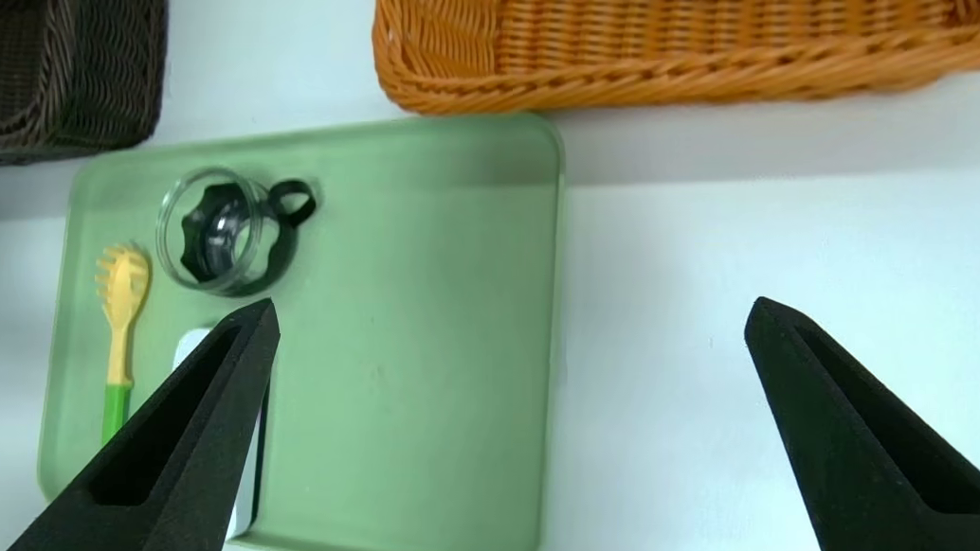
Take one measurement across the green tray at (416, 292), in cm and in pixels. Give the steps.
Physical size: about 27.1 cm
Opposite edges: (285, 548), (317, 131)
Size in the image = sqrt((317 - 285)^2 + (548 - 131)^2) = 418 px
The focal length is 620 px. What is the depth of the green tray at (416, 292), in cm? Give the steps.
Depth = focal length * physical size / size in the image = 620 * 27.1 / 418 = 40.2 cm
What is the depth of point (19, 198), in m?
0.513
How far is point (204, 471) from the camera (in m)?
0.084
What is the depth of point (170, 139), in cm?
45.9
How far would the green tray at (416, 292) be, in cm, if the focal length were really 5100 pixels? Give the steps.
Depth = focal length * physical size / size in the image = 5100 * 27.1 / 418 = 330.6 cm
